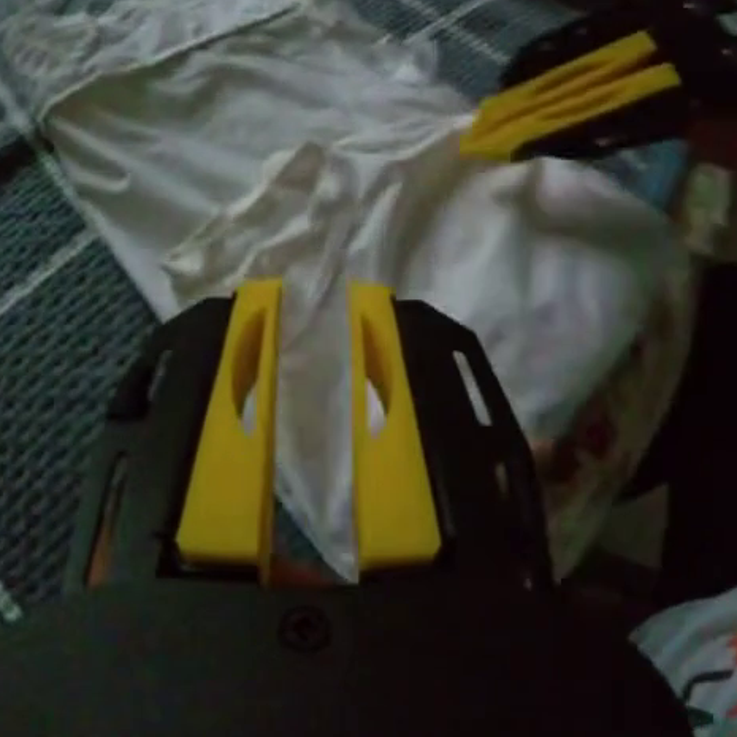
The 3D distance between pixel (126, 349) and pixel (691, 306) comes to 0.45 m.
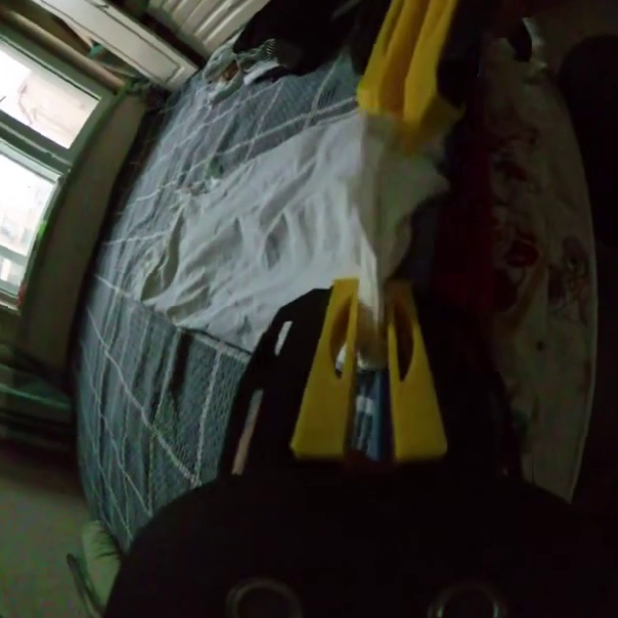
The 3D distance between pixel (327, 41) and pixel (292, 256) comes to 0.51 m.
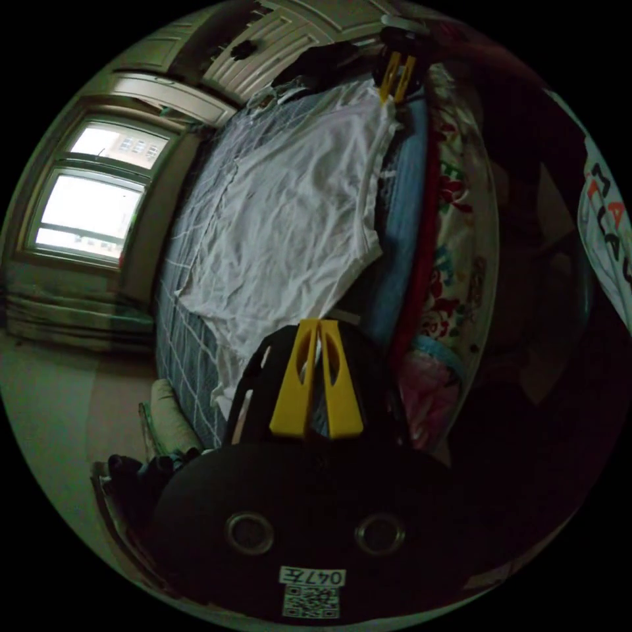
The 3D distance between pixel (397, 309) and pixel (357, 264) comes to 0.07 m.
